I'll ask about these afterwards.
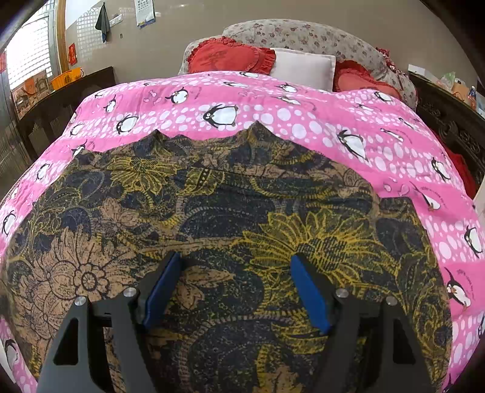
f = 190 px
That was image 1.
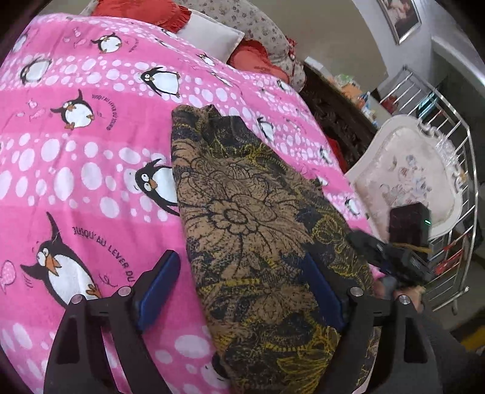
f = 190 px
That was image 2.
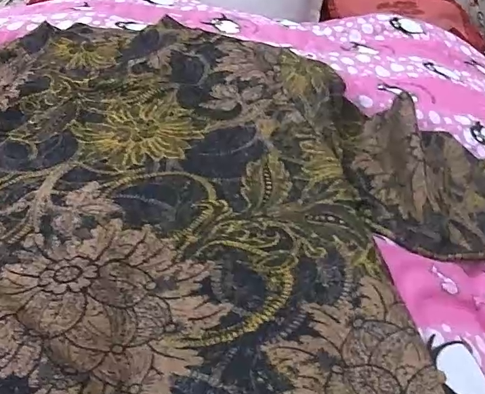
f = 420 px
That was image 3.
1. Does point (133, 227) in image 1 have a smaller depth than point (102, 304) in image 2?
nope
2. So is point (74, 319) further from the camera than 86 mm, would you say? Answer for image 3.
yep
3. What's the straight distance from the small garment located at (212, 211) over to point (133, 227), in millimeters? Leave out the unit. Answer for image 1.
66
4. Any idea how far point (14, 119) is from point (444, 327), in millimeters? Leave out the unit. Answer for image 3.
375
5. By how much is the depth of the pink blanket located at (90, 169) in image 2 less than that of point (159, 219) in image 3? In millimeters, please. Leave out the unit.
167
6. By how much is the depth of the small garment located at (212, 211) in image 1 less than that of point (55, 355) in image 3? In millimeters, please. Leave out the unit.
28
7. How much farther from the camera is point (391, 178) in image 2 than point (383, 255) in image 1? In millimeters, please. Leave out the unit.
417
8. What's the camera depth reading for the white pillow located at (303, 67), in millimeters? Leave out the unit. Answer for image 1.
563
